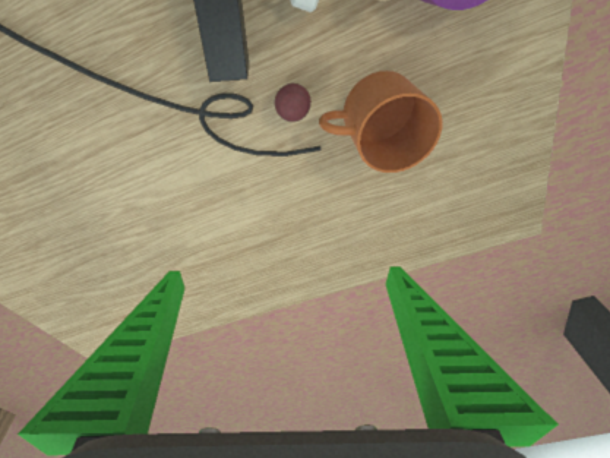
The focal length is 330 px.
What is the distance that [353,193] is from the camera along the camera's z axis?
50.0 centimetres

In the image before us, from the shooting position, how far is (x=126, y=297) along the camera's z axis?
1.975 ft

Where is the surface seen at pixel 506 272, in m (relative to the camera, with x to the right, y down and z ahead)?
(0.974, 0.211, 1.675)

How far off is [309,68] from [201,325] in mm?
538

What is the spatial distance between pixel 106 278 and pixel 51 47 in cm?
37.4

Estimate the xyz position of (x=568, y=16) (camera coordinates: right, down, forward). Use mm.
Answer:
(286, -232, 375)

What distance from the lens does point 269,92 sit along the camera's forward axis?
391mm

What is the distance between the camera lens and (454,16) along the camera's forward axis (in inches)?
14.23

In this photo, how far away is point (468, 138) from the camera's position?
0.460 meters

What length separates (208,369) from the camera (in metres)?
2.031

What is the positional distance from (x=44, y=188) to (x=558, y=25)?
2.193ft

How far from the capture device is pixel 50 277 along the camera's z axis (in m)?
0.549

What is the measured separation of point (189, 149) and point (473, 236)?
481 mm

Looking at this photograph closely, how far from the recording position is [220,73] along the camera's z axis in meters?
0.318

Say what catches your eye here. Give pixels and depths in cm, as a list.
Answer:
- ball (293, 103): 36.0 cm
- mug (391, 125): 43.0 cm
- block (220, 13): 28.6 cm
